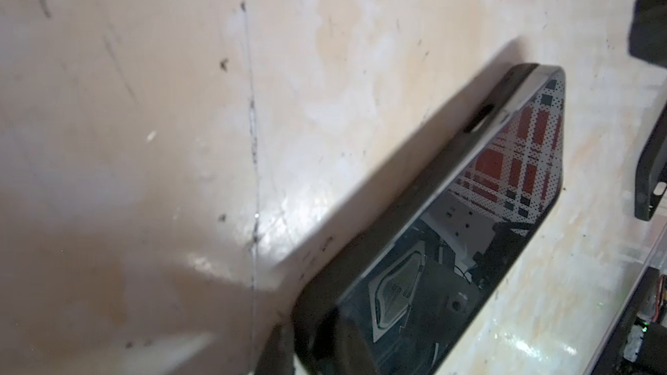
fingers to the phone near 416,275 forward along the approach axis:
21 mm
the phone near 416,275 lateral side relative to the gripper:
Right
